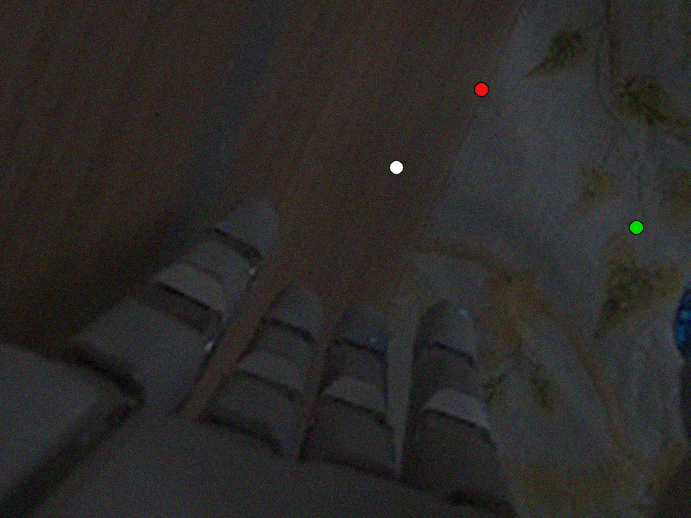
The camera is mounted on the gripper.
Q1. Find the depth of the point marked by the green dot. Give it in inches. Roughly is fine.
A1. 17 in

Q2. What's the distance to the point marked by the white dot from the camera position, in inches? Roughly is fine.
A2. 14 in

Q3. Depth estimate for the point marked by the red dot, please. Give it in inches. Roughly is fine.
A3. 17 in

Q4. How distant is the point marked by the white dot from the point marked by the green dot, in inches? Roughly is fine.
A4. 6 in

